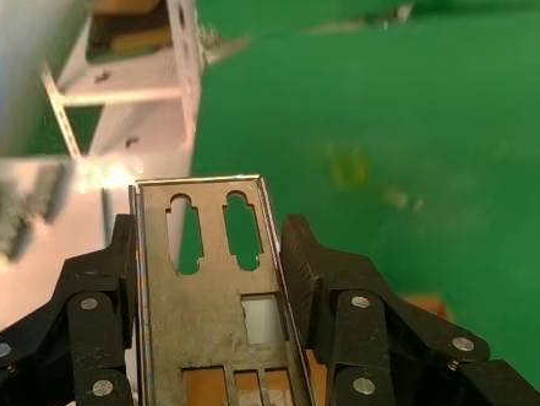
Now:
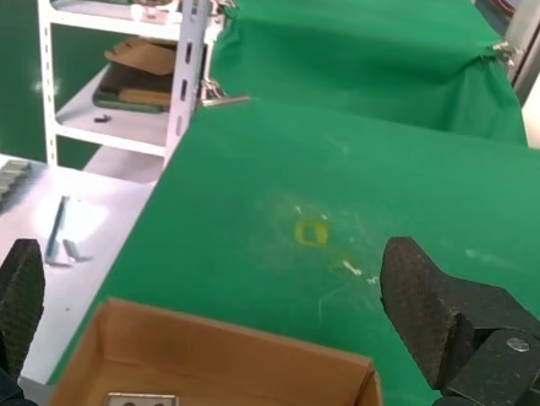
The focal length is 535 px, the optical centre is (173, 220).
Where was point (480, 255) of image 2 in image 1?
[518, 147]
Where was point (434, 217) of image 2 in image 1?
[464, 118]
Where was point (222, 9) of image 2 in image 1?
out of view
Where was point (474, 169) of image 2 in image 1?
[493, 51]
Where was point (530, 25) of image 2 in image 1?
out of view
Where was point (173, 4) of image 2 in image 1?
out of view
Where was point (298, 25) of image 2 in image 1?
out of view
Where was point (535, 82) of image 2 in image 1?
out of view
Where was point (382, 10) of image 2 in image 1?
out of view
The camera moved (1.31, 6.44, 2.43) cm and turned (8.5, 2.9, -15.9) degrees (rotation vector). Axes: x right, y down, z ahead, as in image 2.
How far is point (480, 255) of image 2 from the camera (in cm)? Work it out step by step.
Same point in image 1: (518, 147)
Lens distortion: small
With the camera's turn undone = (518, 147) rotated by (-8.5, -2.9, 15.9) degrees = (478, 318)
Disparity in y = 318 − 255 = 63 px
Pixels from centre = 318 − 220 = 98 px
Depth = (focal length × move down − pixels from centre × move ahead) / disparity = (535 × 6.44 − 98 × 2.43) / 63 = (3445.4 − 238.14) / 63 = 3207.26 / 63 = 50.9 cm
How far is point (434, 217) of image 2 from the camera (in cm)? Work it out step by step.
Same point in image 1: (464, 118)
Lens distortion: small
With the camera's turn undone = (464, 118) rotated by (-8.5, -2.9, 15.9) degrees = (434, 276)
Disparity in y = 276 − 217 = 59 px
Pixels from centre = 276 − 220 = 56 px
Depth = (focal length × move down − pixels from centre × move ahead) / disparity = (535 × 6.44 − 56 × 2.43) / 59 = (3445.4 − 136.08) / 59 = 3309.32 / 59 = 56.1 cm
